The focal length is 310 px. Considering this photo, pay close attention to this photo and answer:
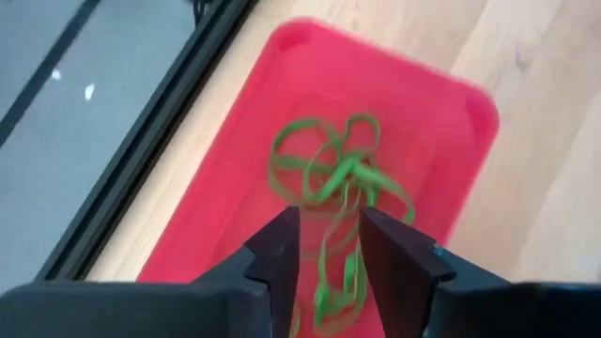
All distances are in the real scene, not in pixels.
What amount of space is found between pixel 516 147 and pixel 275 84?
17.0 centimetres

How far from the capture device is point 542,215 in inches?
7.88

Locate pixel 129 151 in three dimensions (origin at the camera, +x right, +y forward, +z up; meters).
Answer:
(-0.126, 0.219, 0.015)

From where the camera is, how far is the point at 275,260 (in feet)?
0.220

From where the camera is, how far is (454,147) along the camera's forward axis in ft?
0.632

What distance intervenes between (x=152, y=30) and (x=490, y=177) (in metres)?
1.388

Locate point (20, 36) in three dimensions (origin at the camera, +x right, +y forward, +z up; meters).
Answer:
(-1.198, 1.280, 0.578)

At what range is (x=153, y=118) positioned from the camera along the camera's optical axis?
22.3 cm

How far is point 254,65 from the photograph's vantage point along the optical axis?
23.4cm

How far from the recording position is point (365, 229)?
9.8cm

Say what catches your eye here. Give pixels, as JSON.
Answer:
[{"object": "green strand", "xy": [331, 272]}]

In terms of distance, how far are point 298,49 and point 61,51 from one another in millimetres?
1538

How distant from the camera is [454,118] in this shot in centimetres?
17.9

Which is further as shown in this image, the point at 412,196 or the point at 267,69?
the point at 412,196

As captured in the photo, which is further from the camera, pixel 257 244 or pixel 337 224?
pixel 337 224

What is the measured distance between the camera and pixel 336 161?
21.6cm

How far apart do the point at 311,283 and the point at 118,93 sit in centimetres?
129.1

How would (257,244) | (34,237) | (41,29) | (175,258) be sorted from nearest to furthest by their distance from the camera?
(257,244) → (175,258) → (34,237) → (41,29)
